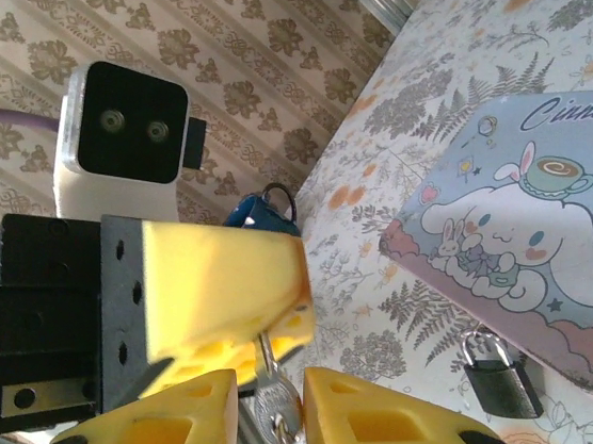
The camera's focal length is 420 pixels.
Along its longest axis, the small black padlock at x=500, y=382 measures five centimetres.
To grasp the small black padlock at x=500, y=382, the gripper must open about three centimetres.
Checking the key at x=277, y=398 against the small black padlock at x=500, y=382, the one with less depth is the key.
